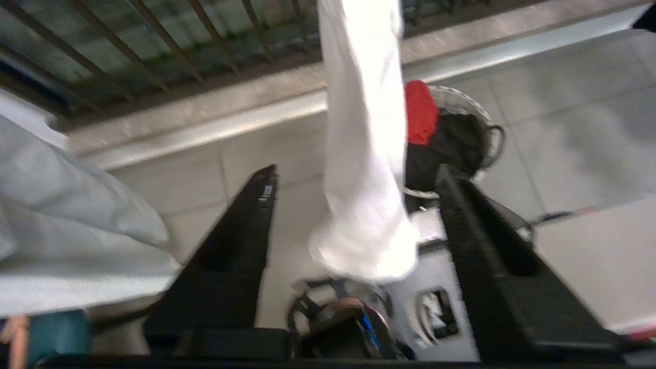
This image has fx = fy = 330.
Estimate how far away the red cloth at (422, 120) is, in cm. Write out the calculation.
Physical span ≈ 19.1 cm
Opposite edges: (420, 81), (424, 145)
Apparent span = √((424 - 420)² + (145 - 81)²) = 64 px
Distance = focal length · physical span / apparent span = 330 · 19.1 / 64 = 98.5 cm
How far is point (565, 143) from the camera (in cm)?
124.4
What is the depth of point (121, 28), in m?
0.93
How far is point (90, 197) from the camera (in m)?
0.70
